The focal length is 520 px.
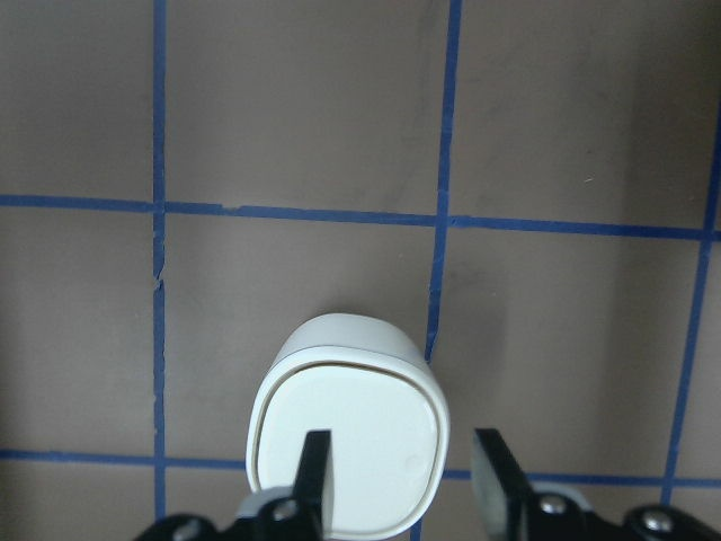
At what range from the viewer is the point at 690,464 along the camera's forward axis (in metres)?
0.493

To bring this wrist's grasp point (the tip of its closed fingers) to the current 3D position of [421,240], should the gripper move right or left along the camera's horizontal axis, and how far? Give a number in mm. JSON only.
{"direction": "right", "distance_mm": 37}

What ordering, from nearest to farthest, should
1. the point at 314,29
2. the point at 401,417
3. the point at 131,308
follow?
1. the point at 401,417
2. the point at 314,29
3. the point at 131,308

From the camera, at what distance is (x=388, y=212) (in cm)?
45.0

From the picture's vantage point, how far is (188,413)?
18.77 inches

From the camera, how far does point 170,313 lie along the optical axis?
18.14 inches

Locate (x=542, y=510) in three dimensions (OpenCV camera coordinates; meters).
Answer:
(0.037, 0.052, 0.110)

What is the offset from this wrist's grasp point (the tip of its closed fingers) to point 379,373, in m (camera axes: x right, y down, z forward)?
(-0.003, 0.008, 0.171)

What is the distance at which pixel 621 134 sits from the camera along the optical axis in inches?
17.40

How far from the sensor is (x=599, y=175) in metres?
0.447

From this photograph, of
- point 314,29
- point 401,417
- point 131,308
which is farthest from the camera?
point 131,308

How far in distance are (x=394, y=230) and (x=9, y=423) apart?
39.5 cm

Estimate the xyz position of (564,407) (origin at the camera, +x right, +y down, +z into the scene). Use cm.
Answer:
(18.3, 13.0, 48.1)

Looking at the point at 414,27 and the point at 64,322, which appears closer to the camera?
the point at 414,27

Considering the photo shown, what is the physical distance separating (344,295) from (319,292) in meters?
0.022

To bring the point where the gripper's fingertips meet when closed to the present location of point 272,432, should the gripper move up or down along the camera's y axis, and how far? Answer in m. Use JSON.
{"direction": "down", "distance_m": 0.046}

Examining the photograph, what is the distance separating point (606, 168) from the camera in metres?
0.447

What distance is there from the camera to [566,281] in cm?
46.2

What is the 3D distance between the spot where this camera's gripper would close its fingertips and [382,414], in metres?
0.178

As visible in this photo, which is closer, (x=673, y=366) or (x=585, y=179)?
(x=585, y=179)

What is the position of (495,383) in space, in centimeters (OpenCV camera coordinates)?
(11.7, 10.7, 47.7)

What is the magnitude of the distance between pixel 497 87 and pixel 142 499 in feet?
1.617

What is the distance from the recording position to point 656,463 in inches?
19.38

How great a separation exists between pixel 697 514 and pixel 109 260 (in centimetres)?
60.1

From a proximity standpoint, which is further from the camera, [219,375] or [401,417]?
[219,375]

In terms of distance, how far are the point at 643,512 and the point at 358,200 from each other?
0.363m

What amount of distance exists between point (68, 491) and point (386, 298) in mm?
353
